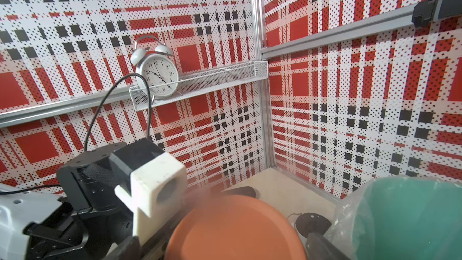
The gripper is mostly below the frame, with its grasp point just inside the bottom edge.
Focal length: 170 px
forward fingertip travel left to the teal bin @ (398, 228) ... 11.2 cm
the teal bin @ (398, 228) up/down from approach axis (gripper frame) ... down by 11.1 cm
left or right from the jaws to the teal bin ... right
